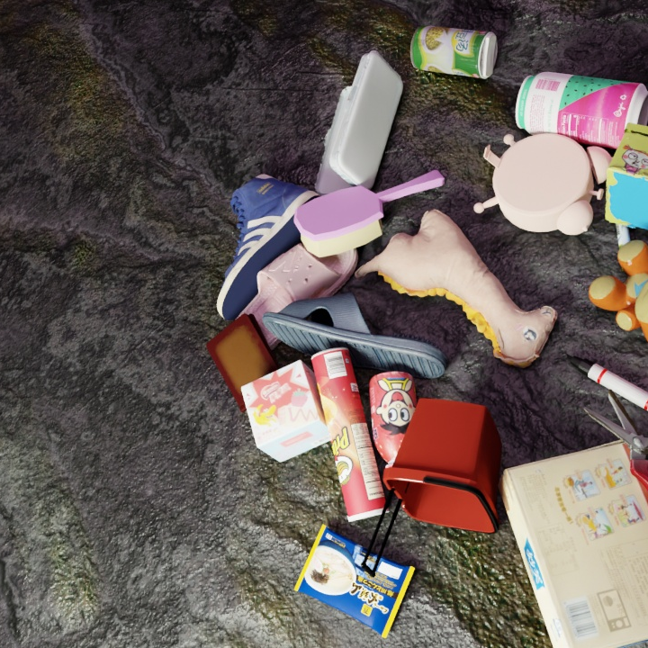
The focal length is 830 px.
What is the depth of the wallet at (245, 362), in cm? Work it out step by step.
Edge pixels: (207, 342), (244, 411)
Actual size ≈ 11.1 cm
Apparent size = √((244 − 207)² + (411 − 342)²) = 78 px
Distance from the camera = focal length × actual size ÷ apparent size = 830 × 11.1 ÷ 78 = 118.1 cm
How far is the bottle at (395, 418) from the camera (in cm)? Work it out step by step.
Edge pixels: (386, 371), (392, 464)
Actual size ≈ 11.9 cm
Apparent size = √((392 − 386)² + (464 − 371)²) = 93 px
Distance from the camera = focal length × actual size ÷ apparent size = 830 × 11.9 ÷ 93 = 106.2 cm
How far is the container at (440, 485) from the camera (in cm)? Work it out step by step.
Edge pixels: (484, 407), (365, 570)
Actual size ≈ 23.4 cm
Apparent size = √((484 − 365)² + (570 − 407)²) = 202 px
Distance from the camera = focal length × actual size ÷ apparent size = 830 × 23.4 ÷ 202 = 96.1 cm
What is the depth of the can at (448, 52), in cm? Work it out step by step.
Edge pixels: (411, 44), (497, 55)
Actual size ≈ 13.3 cm
Apparent size = √((497 − 411)² + (55 − 44)²) = 87 px
Distance from the camera = focal length × actual size ÷ apparent size = 830 × 13.3 ÷ 87 = 126.9 cm
